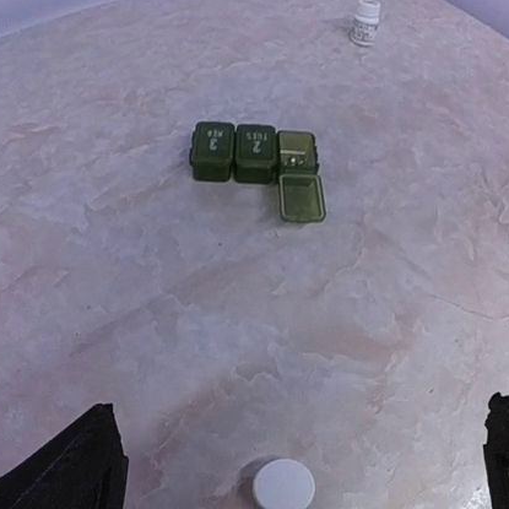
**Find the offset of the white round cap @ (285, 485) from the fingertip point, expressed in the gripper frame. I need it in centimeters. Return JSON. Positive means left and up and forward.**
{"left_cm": 0.7, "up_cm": -10.7, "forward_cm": 4.2}

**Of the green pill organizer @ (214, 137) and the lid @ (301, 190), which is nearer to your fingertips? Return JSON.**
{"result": "lid"}

